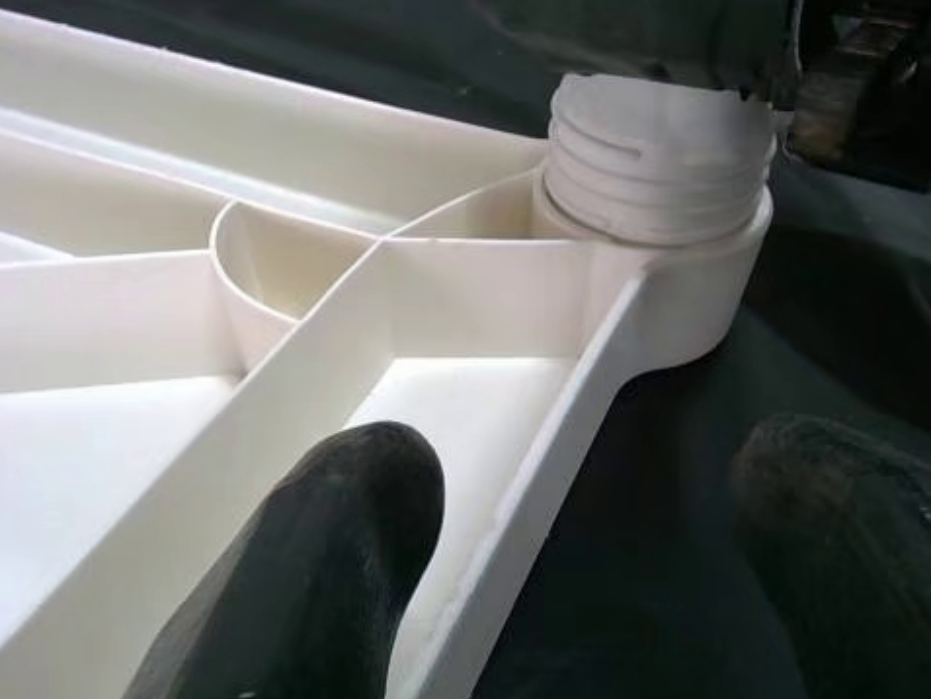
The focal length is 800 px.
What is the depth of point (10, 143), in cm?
15.8
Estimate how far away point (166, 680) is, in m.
0.060
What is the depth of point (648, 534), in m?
0.140
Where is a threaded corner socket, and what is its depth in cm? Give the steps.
Location: (660, 202)
Edge pixels: (549, 150), (766, 179)
Size in the image = √((766 - 549)² + (179 - 150)²) = 219 px
Physical size ≈ 3.8 cm
Depth = focal length · physical size / size in the image = 800 · 3.8 / 219 = 13.9 cm
